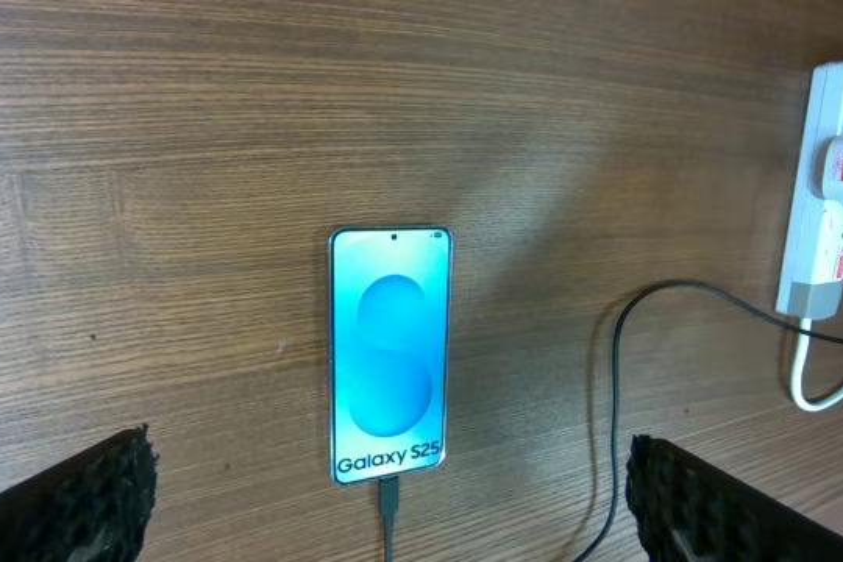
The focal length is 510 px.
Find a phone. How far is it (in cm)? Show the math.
Position in the image: (391, 263)
Edge pixels: (388, 474), (391, 229)
Size in the image = √((391 - 388)² + (474 - 229)²) = 245 px
True size ≈ 14.2 cm
Distance from the camera = focal length × true size / size in the image = 510 × 14.2 / 245 = 29.6 cm
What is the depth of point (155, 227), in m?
0.231
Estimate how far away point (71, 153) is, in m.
0.213
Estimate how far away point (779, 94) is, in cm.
39.0
